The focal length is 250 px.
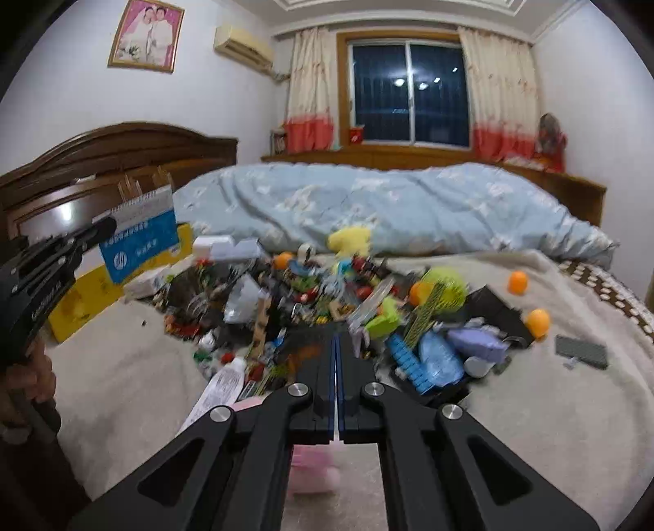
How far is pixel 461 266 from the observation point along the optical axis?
0.478 m

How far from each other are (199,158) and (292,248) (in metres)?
1.552

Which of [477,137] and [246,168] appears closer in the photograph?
[246,168]

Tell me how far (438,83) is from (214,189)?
8.962 feet

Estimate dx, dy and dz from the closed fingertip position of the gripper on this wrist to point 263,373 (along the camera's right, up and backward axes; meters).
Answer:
(-0.077, -0.072, -0.121)

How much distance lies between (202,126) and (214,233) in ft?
5.031

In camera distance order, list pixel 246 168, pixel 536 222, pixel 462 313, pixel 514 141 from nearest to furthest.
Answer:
pixel 462 313, pixel 536 222, pixel 246 168, pixel 514 141

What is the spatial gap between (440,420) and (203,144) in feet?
6.834

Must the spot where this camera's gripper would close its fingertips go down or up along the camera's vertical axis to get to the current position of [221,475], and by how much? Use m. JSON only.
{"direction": "down", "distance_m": 0.017}

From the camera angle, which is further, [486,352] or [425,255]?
[425,255]

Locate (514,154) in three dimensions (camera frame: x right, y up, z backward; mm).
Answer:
(1927, 1268, -1911)

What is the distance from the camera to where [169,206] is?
0.683 ft

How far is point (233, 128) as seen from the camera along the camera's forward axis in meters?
1.898

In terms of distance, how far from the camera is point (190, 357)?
264mm

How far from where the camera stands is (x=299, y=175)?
87.0cm

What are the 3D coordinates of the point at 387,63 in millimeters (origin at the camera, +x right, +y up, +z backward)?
(631, 2447, -2089)

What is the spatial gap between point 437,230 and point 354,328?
1.289ft

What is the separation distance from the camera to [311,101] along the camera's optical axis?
2.199 metres

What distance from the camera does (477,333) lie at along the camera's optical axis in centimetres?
23.2

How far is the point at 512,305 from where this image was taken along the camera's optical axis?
0.336 metres

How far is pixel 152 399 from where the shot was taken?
19.7cm

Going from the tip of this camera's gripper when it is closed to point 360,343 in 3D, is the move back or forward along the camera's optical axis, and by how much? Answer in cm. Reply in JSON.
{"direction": "forward", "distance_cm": 12.3}

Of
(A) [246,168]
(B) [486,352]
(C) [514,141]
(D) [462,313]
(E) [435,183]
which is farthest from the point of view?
(C) [514,141]

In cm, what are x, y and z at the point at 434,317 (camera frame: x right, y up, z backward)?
(11.9, -5.2, -27.2)

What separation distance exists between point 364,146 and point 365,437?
2.751m

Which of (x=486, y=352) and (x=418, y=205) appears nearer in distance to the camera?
(x=486, y=352)

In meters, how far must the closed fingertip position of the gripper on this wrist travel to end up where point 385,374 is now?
0.146
